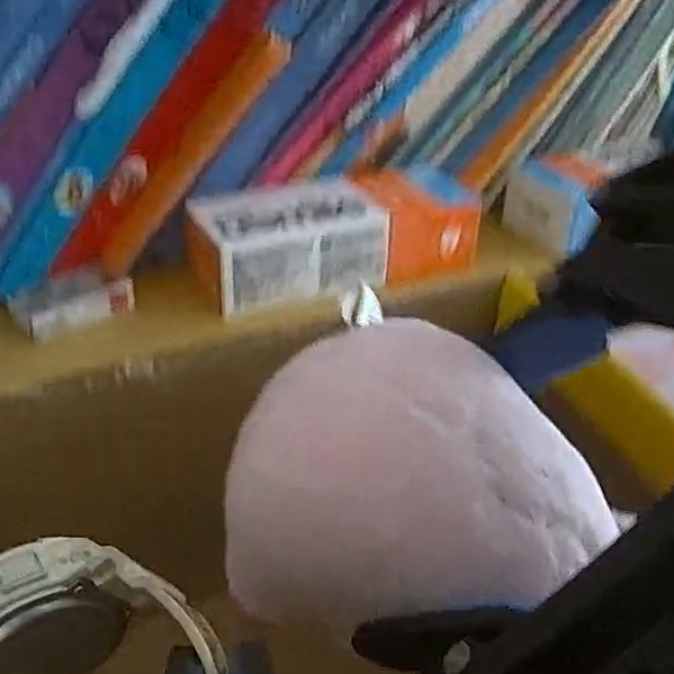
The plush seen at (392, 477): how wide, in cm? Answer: about 7.9 centimetres
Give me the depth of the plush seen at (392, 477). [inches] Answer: about 6.7 inches
